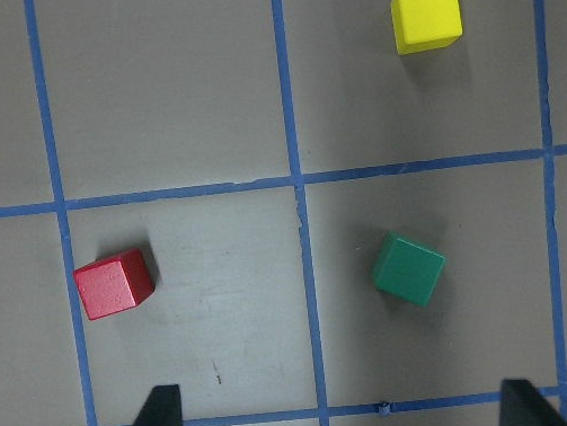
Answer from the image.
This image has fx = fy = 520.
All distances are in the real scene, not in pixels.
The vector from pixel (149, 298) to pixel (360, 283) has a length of 0.213 m.
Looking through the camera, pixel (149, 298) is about 0.534 m away.
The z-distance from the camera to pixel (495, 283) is 0.509 m.
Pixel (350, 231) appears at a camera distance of 0.513 m.
